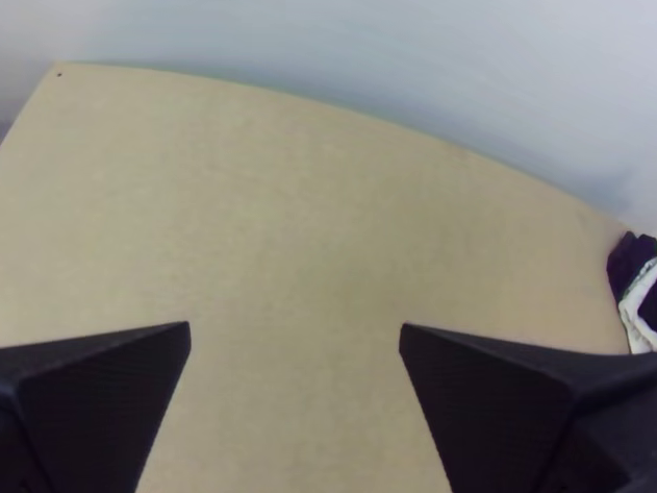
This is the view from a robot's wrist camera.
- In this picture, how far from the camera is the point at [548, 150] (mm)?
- 535 millimetres
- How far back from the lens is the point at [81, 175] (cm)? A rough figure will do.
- 31 centimetres
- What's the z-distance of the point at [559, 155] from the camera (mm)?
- 544 millimetres
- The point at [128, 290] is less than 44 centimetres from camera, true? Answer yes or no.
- Yes
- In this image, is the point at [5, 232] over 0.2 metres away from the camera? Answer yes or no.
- Yes
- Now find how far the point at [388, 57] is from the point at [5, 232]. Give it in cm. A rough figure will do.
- 49 centimetres
